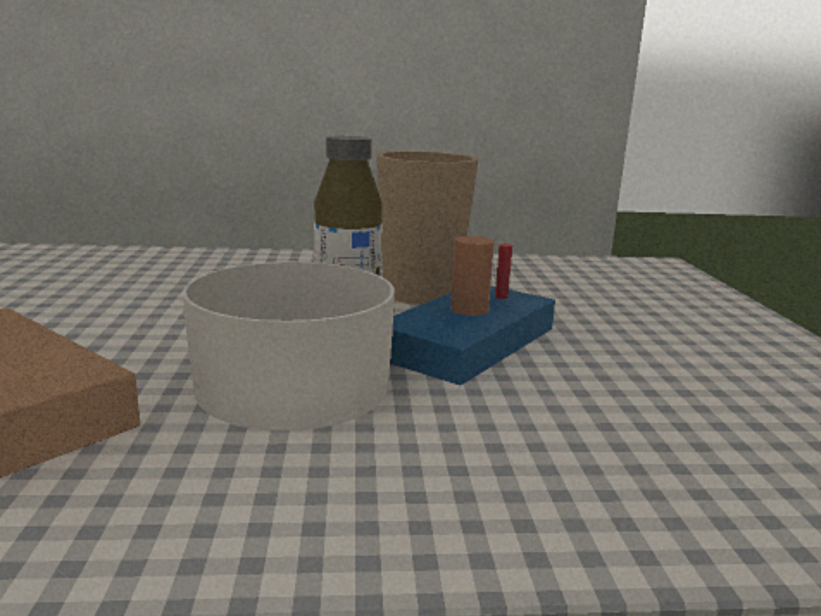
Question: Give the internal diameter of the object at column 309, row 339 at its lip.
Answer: Approx. 11.5 centimeters

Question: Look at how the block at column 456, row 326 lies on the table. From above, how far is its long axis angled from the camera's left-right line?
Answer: Approx. 55 deg

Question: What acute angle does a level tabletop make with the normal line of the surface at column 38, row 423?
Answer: Approx. 0 deg

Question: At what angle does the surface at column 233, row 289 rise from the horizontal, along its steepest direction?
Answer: Approx. 89 deg

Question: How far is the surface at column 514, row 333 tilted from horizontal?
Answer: Approx. 89 deg

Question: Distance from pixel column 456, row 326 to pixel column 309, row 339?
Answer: Approx. 13.6 centimeters

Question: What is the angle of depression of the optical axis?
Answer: Approx. 18 deg

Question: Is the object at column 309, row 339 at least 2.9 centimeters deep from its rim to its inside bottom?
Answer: Yes

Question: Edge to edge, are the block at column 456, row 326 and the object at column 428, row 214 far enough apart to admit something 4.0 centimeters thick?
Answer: No

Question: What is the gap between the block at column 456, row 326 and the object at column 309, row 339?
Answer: Approx. 0.8 centimeters

